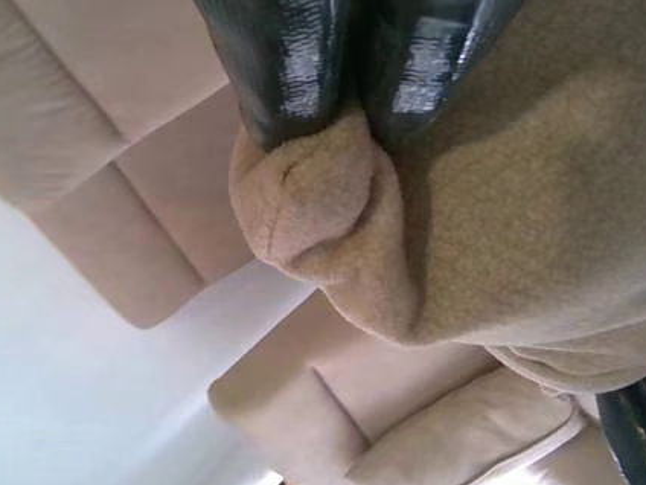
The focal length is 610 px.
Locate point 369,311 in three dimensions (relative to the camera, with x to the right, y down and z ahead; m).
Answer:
(0.008, 0.011, 0.103)

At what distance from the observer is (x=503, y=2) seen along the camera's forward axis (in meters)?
0.062

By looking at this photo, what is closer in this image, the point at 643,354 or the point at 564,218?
the point at 564,218

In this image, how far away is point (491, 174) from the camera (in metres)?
0.100

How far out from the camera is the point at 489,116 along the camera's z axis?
3.85 inches

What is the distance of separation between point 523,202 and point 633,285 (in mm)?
26

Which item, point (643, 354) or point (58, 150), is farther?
point (58, 150)

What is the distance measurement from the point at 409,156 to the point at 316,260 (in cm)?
2.4

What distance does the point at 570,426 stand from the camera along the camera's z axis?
138.1 centimetres

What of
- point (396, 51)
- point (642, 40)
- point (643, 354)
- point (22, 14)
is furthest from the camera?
point (22, 14)

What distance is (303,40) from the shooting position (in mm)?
63

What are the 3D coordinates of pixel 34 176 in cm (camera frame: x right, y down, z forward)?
(-42.3, -9.7, 86.6)

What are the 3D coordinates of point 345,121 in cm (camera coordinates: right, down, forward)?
(0.3, -1.6, 8.0)

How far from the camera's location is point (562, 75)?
3.75 inches

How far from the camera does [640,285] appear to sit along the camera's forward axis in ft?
0.359

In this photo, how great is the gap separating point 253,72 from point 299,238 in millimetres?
27

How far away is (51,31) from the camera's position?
31.29 inches

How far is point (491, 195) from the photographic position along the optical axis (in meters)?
0.100

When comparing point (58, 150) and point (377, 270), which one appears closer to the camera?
point (377, 270)

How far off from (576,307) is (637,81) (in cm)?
3.7

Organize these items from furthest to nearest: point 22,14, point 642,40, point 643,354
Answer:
point 22,14 → point 643,354 → point 642,40
